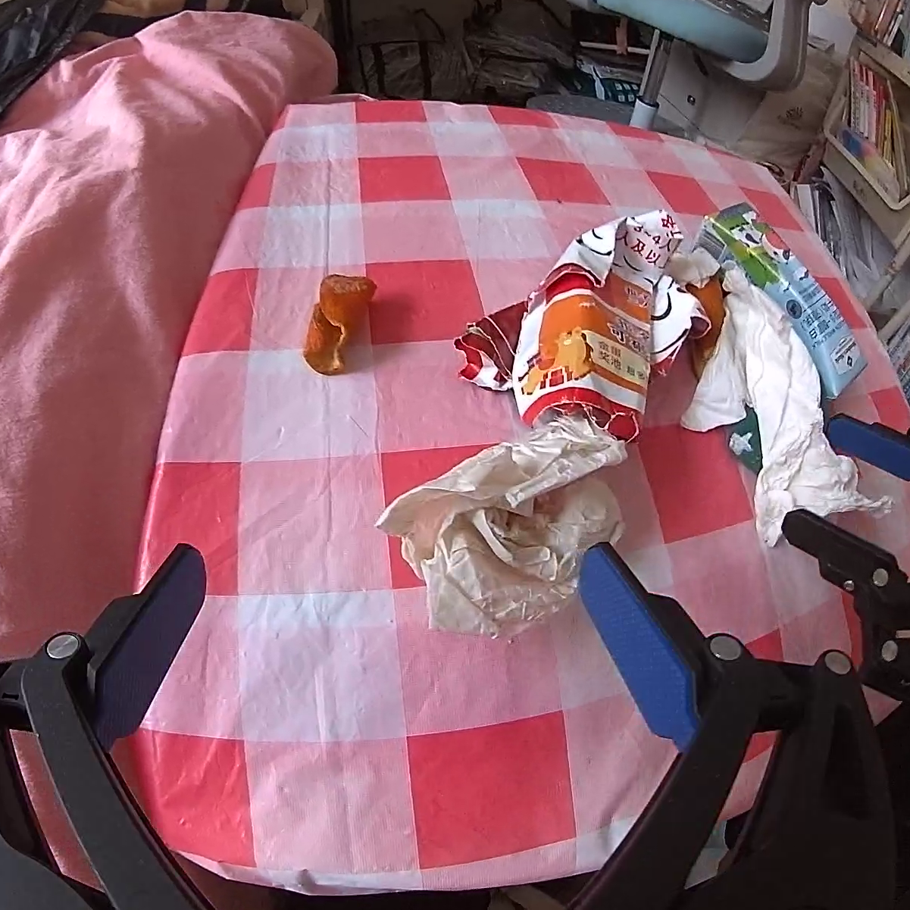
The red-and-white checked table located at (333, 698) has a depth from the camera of 13.5cm.
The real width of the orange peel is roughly 2.2cm.
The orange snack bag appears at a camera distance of 16.7cm.
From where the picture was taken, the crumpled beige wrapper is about 13.2cm away.
